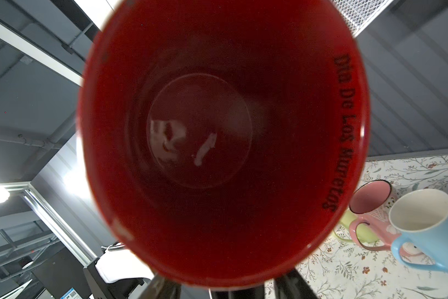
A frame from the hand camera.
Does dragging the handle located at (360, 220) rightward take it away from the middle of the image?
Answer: Yes
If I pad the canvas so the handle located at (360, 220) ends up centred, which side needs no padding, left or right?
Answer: Left
